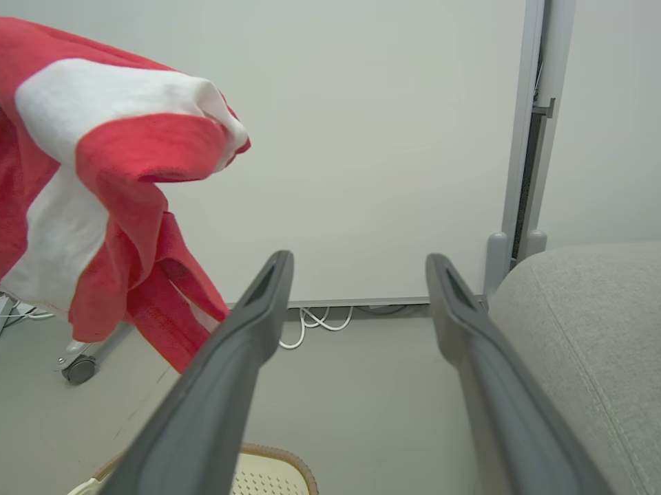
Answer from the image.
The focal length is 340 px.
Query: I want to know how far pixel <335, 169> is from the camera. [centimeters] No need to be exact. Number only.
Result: 66
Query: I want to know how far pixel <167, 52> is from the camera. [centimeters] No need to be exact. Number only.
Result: 61
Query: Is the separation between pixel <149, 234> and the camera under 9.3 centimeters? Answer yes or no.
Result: No.
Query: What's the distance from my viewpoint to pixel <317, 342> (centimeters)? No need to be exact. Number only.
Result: 81
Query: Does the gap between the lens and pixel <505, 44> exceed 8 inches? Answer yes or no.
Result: Yes.
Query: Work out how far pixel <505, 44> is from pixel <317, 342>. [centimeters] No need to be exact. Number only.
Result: 71
